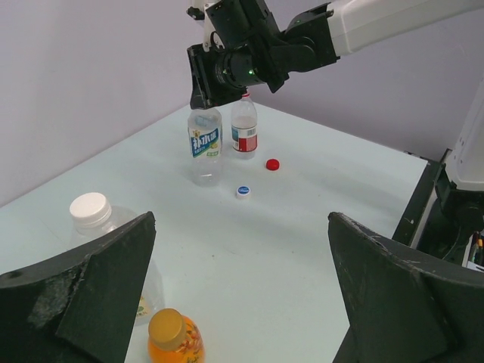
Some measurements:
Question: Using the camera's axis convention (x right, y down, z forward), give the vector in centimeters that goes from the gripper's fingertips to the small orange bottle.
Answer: (-7.5, 15.8, 17.6)

